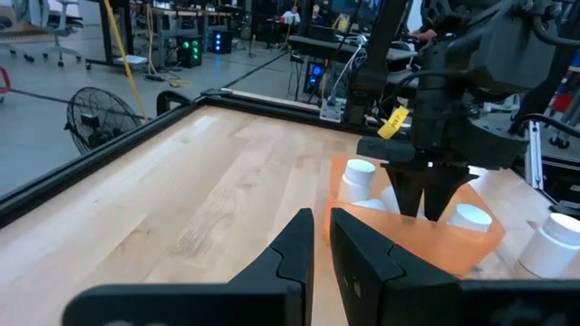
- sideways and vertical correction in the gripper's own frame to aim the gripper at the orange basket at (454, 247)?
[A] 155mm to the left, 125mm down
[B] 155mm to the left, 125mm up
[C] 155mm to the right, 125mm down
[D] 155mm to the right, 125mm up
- [C] 155mm to the right, 125mm down
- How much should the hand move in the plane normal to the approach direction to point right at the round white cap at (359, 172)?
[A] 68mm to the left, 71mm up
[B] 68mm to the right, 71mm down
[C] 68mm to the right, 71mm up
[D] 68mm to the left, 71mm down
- [B] 68mm to the right, 71mm down
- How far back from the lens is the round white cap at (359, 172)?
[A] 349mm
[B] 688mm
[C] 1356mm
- [A] 349mm
